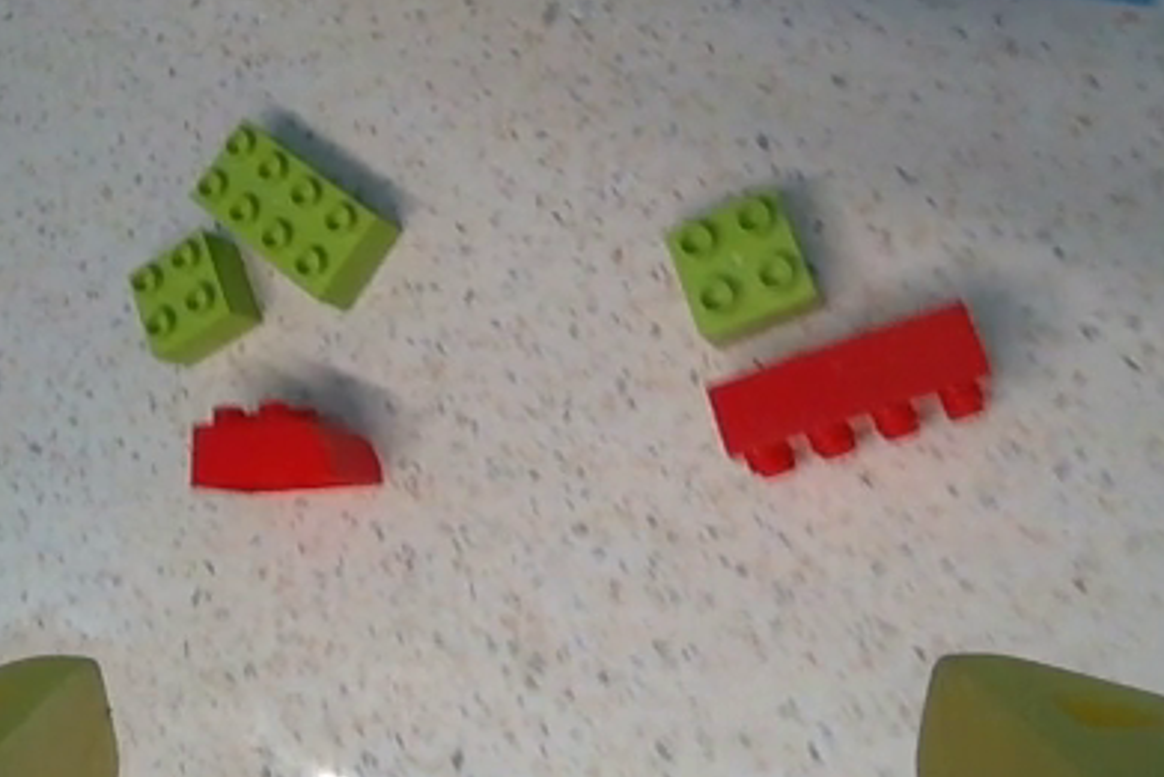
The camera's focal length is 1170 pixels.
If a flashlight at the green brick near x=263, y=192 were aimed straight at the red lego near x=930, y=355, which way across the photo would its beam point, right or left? right
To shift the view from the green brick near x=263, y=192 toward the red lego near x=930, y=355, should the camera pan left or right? right
